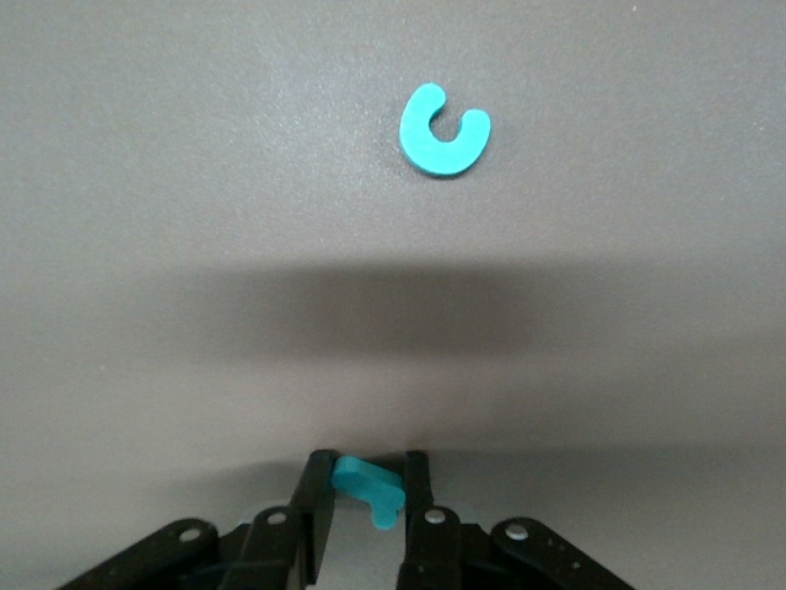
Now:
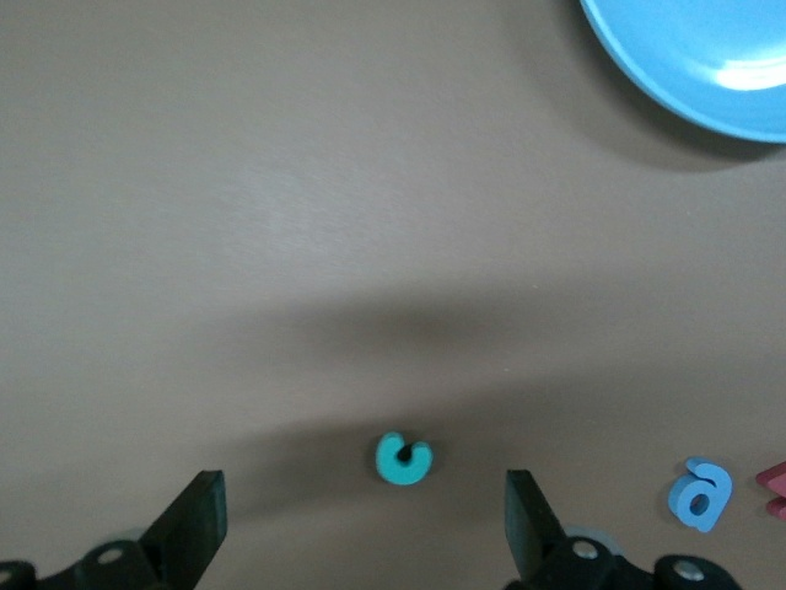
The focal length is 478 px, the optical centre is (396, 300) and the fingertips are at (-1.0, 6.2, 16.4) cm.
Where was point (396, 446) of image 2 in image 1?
[433, 107]
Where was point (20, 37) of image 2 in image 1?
out of view
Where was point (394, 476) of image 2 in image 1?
[429, 158]
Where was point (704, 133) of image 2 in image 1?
out of view
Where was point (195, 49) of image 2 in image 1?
out of view
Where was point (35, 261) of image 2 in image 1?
out of view
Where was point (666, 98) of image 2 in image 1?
out of view
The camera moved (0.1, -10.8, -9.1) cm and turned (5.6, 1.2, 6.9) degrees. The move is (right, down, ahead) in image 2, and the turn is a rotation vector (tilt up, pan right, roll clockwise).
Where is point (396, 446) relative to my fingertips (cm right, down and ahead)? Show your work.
Same point in image 1: (433, 107)
Lens distortion: small
With the camera's turn undone = (433, 107) rotated by (-5.6, -1.2, -6.9) degrees = (402, 157)
Parallax in y = 157 - 446 = -289 px
Pixels from centre = 157 - 300 = -143 px
Depth = (focal length · move down - pixels from centre · move ahead) / parallax = (478 · (-10.8) - (-143) · (-9.1)) / (-289) = (-5162.4 - 1301.3) / (-289) = -6463.7 / (-289) = 22.4 cm
Right of the camera = (x - centre x) · depth / focal length = (396 - 396) · 22.4 / 478 = 0.0 cm
Down from the camera = (y - centre y) · depth / focal length = (446 - 300) · 22.4 / 478 = 6.8 cm
From the fingertips = (right, down, depth) - fingertips = (0.0, 6.8, 22.4) - (-1.0, 6.2, 16.4) = (1.0, 0.6, 6.0) cm
Between the fingers? no
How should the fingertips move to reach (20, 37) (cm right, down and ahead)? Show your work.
Same point in image 1: out of view, so can't triangulate
Estimated depth ≈ 20.8 cm
Right of the camera = (x - centre x) · depth / focal length = (20 - 396) · 20.8 / 478 = -16.4 cm
Down from the camera = (y - centre y) · depth / focal length = (37 - 300) · 20.8 / 478 = -11.4 cm
From the fingertips = (right, down, depth) - fingertips = (-16.4, -11.4, 20.8) - (-1.0, 6.2, 16.4) = (-15.4, -17.6, 4.4) cm
Between the fingers? no
